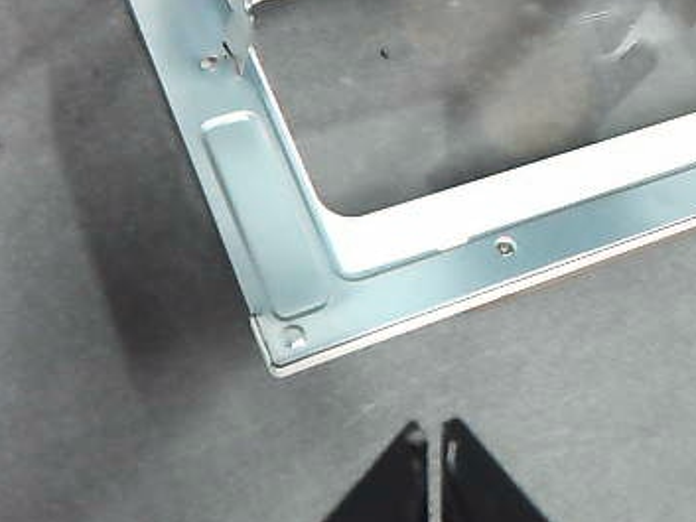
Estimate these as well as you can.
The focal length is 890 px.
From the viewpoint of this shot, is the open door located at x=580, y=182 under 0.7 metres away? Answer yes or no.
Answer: yes
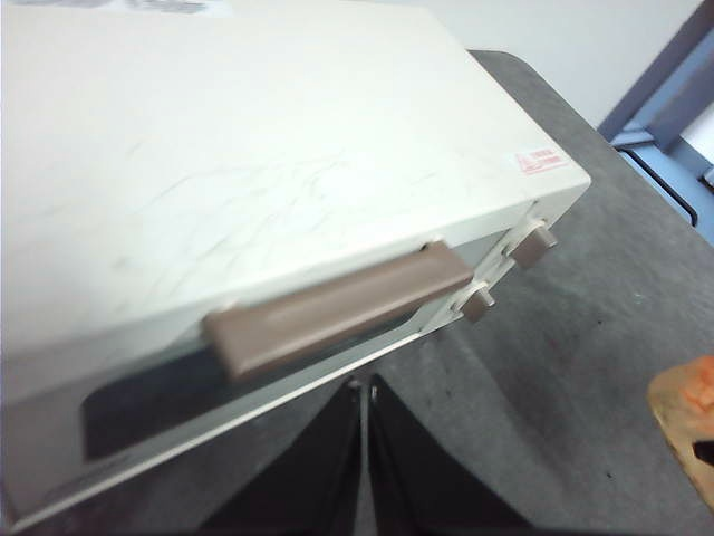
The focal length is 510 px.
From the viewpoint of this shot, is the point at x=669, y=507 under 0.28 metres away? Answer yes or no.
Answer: no
